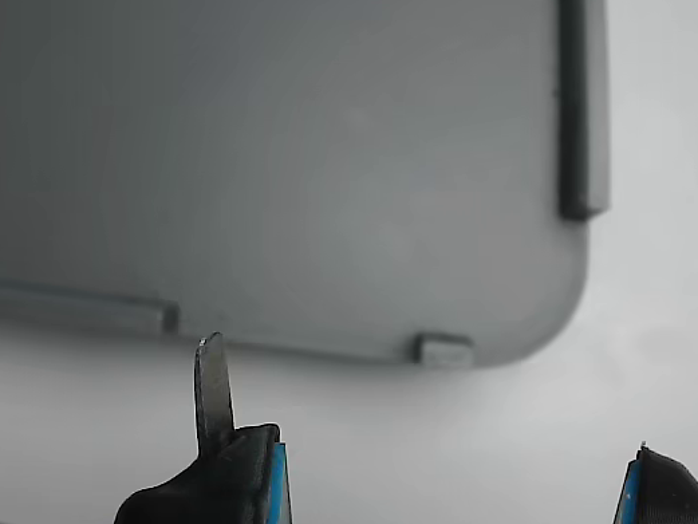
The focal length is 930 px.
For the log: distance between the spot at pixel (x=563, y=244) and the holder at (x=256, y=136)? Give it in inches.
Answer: It comes to 3 in.
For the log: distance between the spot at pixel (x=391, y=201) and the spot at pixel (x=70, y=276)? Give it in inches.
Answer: It comes to 4 in.
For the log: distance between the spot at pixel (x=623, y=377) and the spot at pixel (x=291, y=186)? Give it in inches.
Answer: It comes to 5 in.
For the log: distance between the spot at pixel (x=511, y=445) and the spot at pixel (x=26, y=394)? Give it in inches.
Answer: It comes to 6 in.
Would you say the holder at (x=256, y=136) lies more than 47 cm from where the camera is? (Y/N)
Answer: N
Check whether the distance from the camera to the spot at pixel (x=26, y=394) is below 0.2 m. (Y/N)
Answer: N
